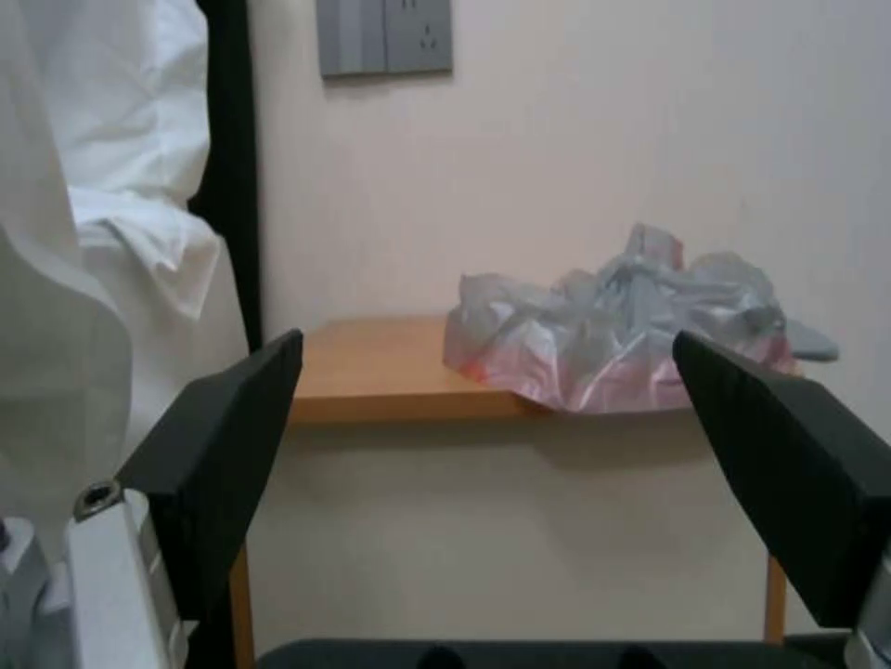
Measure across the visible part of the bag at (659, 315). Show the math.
True size ≈ 19.8 cm
Endpoints: (463, 375), (771, 282)
Apparent size = √((771 − 463)² + (375 − 282)²) = 322 px
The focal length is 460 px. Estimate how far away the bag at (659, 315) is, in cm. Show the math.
Distance from the camera = focal length × true size / apparent size = 460 × 19.8 / 322 = 28.3 cm
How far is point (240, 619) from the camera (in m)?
0.310
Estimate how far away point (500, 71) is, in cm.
58.7
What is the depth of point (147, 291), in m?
0.346
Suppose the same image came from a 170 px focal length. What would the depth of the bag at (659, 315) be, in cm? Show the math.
Distance from the camera = focal length × true size / apparent size = 170 × 19.8 / 322 = 10.5 cm
